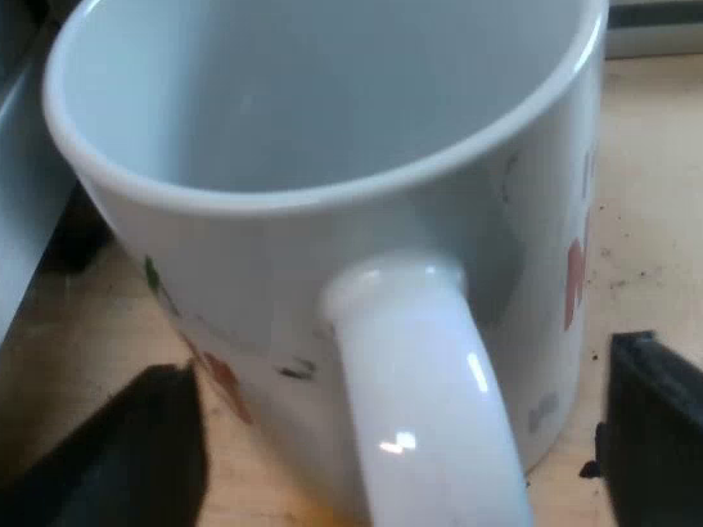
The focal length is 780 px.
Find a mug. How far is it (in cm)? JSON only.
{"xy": [323, 103], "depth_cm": 17.1}
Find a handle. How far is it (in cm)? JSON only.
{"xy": [413, 399], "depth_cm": 8.7}
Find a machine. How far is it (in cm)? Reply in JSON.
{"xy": [1, 206], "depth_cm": 18.3}
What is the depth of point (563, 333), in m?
0.141
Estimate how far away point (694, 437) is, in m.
0.086
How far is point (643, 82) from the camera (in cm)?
24.1
